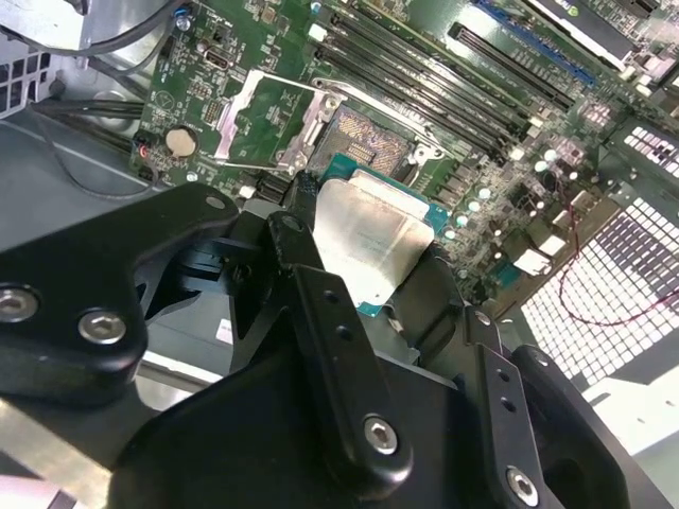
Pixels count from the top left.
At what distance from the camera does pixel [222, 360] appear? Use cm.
Roughly 22.4 centimetres from the viewpoint.
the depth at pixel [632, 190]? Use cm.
That's 27.4 centimetres.
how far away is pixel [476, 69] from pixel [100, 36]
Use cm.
It comes to 24.0 centimetres.
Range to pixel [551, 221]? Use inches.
Its depth is about 12.1 inches.
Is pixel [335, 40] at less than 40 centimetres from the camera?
Yes
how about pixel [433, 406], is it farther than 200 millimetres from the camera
No
